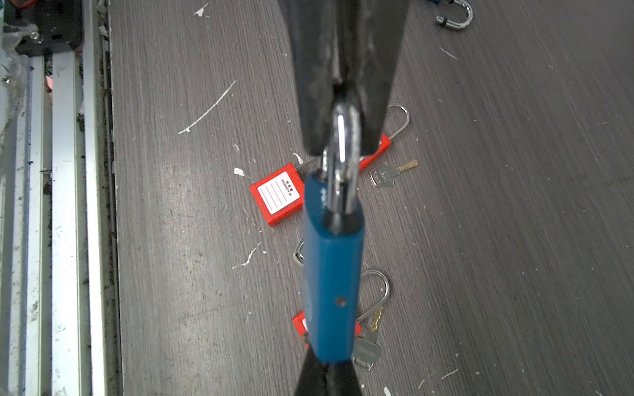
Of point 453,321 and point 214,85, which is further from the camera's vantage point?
point 214,85

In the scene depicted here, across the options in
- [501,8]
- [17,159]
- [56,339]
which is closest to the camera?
[56,339]

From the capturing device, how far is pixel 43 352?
252 millimetres

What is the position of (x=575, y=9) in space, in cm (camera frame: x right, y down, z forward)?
(33.2, -22.7, 34.8)

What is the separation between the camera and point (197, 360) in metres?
0.254

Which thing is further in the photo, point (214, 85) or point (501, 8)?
point (501, 8)

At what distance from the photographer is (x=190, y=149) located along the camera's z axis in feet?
0.966

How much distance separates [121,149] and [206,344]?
0.636 ft

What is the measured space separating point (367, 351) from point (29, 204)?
33.1 cm

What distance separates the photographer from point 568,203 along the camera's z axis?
11.44 inches

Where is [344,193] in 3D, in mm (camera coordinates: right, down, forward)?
(6, -1, 60)

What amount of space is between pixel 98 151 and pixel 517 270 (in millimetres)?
423

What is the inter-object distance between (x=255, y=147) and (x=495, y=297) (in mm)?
268

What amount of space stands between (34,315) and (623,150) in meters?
0.597

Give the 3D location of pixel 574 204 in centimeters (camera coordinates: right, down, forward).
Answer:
(26.8, 0.6, 29.0)

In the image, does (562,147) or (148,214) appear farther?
(562,147)

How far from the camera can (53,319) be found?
0.257 metres

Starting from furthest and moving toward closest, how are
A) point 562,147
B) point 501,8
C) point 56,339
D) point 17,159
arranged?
point 501,8 > point 562,147 > point 17,159 > point 56,339

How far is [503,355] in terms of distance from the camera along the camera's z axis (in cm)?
25.8

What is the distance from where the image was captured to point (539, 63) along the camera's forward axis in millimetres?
327

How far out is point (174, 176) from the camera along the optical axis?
11.35 inches

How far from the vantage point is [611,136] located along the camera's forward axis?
1.014 ft

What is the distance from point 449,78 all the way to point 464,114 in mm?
45
